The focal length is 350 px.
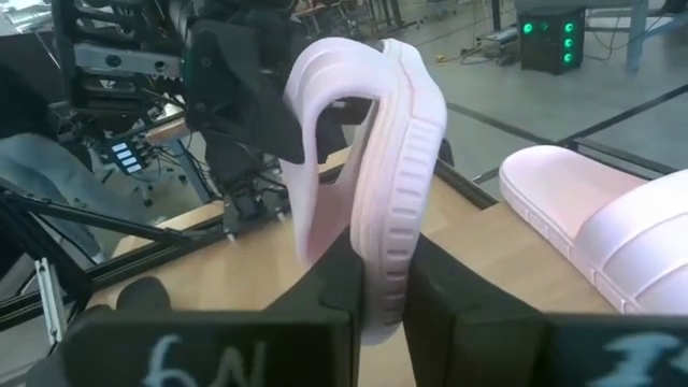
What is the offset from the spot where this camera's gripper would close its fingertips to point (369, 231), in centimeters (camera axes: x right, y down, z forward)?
(-0.4, -0.9, -2.7)

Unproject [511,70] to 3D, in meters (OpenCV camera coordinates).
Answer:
(1.733, -1.231, 3.532)

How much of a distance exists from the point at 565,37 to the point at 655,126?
1333mm

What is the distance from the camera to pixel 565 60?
3.068 m

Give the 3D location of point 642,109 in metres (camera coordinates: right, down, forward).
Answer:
(1.959, -0.532, 2.238)

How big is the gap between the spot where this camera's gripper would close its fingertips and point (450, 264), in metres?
0.033

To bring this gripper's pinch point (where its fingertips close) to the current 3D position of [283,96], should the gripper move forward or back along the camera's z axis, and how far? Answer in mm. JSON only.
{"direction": "forward", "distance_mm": 68}

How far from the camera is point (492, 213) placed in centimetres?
33.4

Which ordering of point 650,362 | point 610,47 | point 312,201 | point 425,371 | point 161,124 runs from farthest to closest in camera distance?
point 610,47 > point 161,124 > point 312,201 > point 425,371 > point 650,362

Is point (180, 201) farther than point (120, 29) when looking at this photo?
Yes

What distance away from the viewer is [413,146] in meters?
0.086

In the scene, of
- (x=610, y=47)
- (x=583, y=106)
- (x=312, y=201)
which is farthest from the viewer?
(x=610, y=47)

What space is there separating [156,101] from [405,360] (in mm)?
226

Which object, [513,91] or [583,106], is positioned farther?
[513,91]

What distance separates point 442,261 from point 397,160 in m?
0.026

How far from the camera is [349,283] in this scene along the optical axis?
7.1cm

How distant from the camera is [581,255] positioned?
0.763 feet

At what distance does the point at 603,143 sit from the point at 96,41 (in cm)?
253.4

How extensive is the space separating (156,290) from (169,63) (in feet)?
1.683

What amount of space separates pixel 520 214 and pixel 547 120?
2595 mm

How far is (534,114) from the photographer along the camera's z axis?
8.626 ft

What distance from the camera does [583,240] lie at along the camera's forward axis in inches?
8.75

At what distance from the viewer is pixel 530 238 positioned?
0.963 feet

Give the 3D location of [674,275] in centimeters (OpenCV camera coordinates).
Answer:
(17.4, 4.4, 18.0)

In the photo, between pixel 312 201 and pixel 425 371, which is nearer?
pixel 425 371

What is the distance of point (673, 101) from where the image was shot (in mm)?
2203

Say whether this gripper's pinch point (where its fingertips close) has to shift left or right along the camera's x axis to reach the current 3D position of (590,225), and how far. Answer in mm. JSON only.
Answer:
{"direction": "right", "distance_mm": 144}
